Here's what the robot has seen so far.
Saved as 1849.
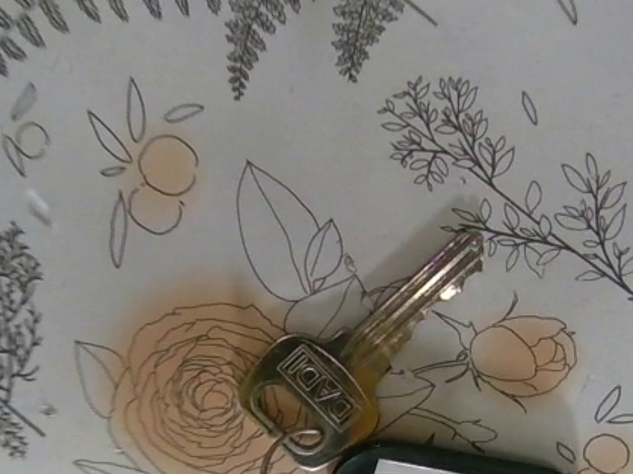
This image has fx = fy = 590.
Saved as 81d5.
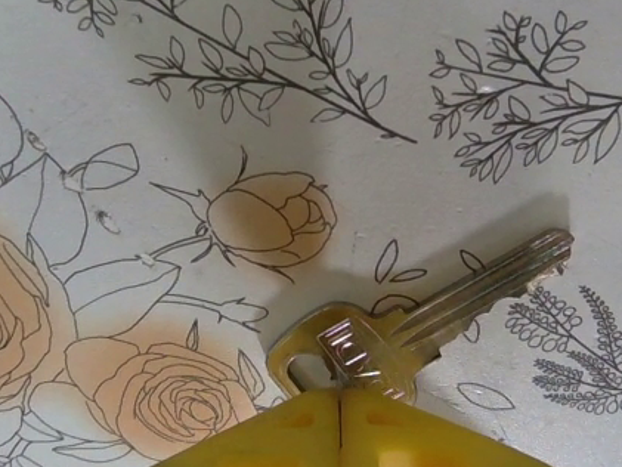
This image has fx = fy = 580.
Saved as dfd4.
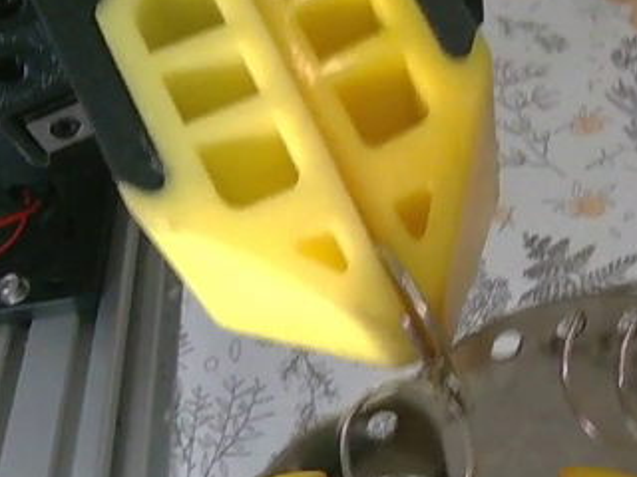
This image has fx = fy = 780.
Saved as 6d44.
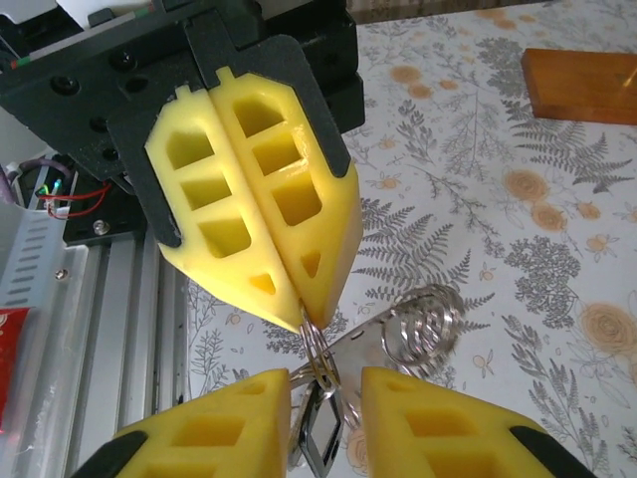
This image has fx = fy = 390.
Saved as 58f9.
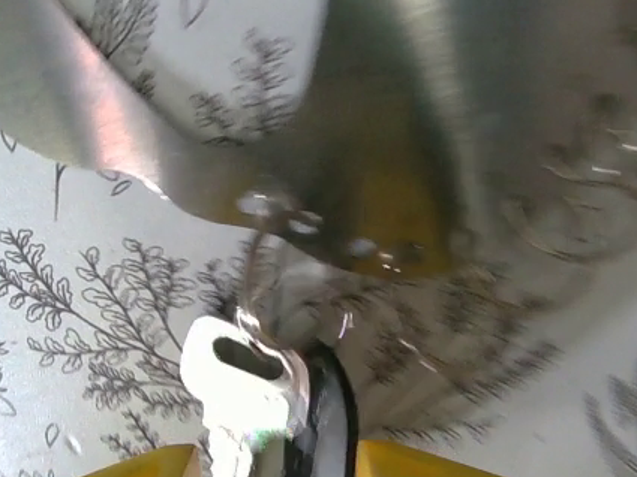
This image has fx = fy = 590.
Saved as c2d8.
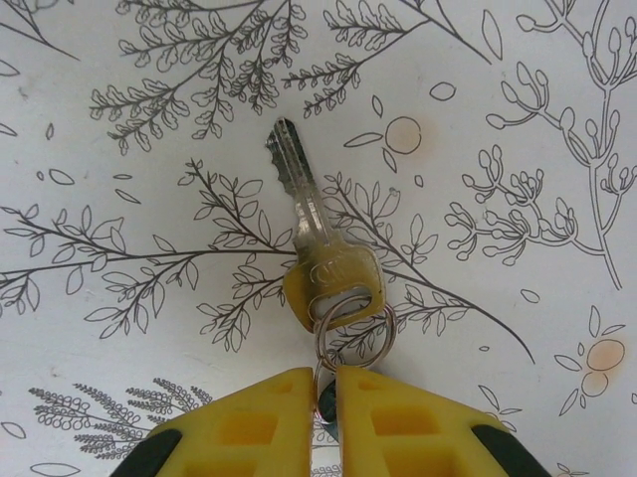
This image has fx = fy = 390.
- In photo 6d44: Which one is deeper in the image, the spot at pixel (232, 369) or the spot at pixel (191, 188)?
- Seen from the camera, of the spot at pixel (191, 188) and the spot at pixel (232, 369) the further one is the spot at pixel (232, 369).
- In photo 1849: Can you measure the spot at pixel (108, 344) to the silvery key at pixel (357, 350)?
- The real-world distance between the spot at pixel (108, 344) and the silvery key at pixel (357, 350) is approximately 46 millimeters.
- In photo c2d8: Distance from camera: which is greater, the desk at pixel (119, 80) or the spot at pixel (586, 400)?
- Depth comparison of the desk at pixel (119, 80) and the spot at pixel (586, 400): the farther is the spot at pixel (586, 400).
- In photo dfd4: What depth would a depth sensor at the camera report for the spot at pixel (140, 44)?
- The camera is separated from the spot at pixel (140, 44) by 103 millimeters.
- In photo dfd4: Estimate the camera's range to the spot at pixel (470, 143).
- The spot at pixel (470, 143) appears at a camera distance of 98 millimeters.
